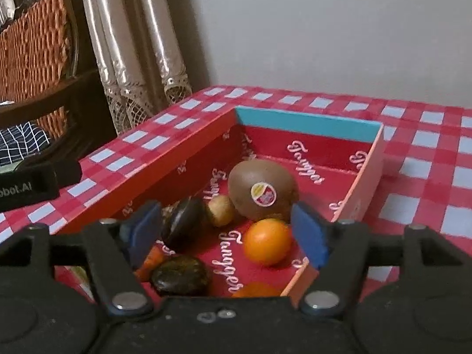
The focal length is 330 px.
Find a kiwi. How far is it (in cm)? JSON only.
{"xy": [263, 189], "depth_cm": 24.0}
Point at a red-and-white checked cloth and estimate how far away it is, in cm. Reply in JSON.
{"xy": [455, 164], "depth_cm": 26.9}
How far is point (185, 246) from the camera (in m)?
0.25
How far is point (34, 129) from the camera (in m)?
0.97
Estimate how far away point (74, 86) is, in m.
0.74
